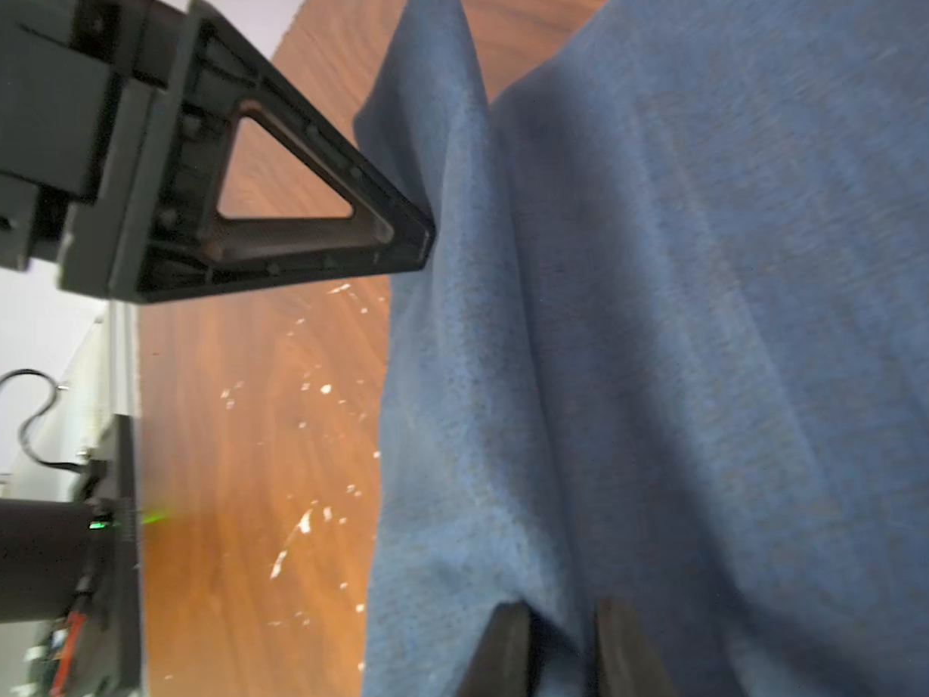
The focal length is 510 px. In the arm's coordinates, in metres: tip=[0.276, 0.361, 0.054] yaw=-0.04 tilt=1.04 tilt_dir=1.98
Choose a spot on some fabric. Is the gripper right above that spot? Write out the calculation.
Fabric: at (815, 324)
Where the gripper would land: (591, 622)
Offset right in the image ≈ 0.055 m
Offset up in the image ≈ 0.053 m
Image right, in the arm's axes = (cos(yaw), sin(yaw)) = (cos(-0.04), sin(-0.04)) = (0.999, -0.040)
Image up, in the arm's axes = (-sin(yaw), cos(yaw)) = (0.040, 0.999)
Move = offset right * image right + offset up * image up = 0.055 * (0.999, -0.040) + 0.053 * (0.040, 0.999) = (0.057, 0.051) m
New position = tip + move = (0.276, 0.361) + (0.057, 0.051) = (0.333, 0.412) m
Length of the move = sqrt(0.057^2 + 0.051^2) = 0.076 m
Lined up (within 0.02 m)? 0.076 >= 0.02, so no
